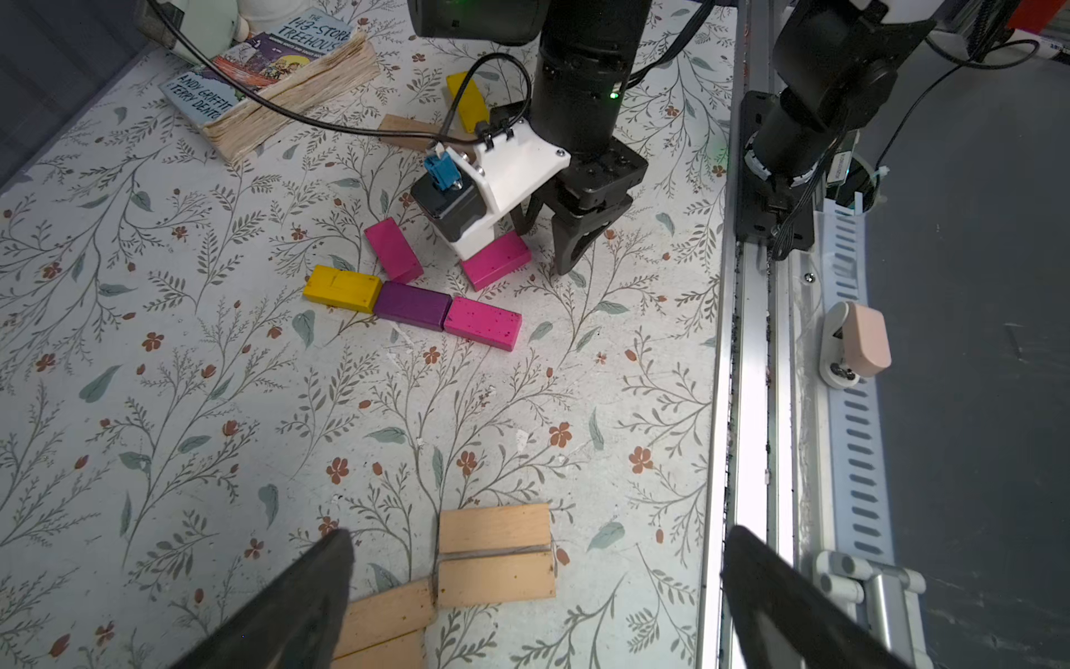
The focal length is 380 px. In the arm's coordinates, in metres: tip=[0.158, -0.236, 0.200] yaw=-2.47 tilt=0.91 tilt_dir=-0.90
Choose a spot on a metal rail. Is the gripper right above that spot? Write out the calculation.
Metal rail: pixel (753, 406)
Where the gripper would land: (537, 531)
Gap right in the picture ≈ 0.176 m
Gap up in the picture ≈ 0.083 m
Picture right, in the arm's axes = (cos(yaw), sin(yaw)) = (cos(-2.47), sin(-2.47)) = (-0.783, -0.622)
Picture up, in the arm's axes = (-sin(yaw), cos(yaw)) = (0.622, -0.783)
Move = gap right × picture right + gap up × picture up = 0.176 × (-0.783, -0.622) + 0.083 × (0.622, -0.783) = (-0.086, -0.174) m
New position = tip + move = (0.158, -0.236) + (-0.086, -0.174) = (0.072, -0.410) m
Distance to move = √((-0.086)² + (-0.174)²) = 0.194 m
Lined up (within 0.02 m)? 0.194 ≥ 0.02, so no
